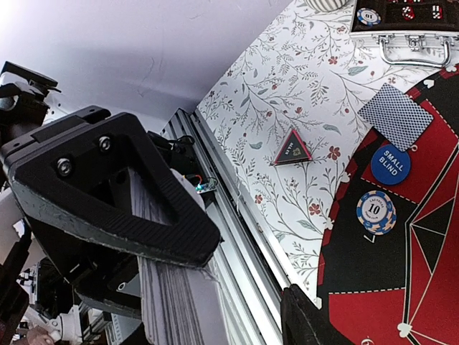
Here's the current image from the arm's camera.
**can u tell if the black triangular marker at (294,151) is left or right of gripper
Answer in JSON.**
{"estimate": "right"}

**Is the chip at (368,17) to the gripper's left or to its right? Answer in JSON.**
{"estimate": "right"}

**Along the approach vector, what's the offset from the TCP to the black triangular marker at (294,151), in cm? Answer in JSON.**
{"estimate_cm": 25.5}

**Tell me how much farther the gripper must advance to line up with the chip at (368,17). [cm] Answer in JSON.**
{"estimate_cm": 30.4}

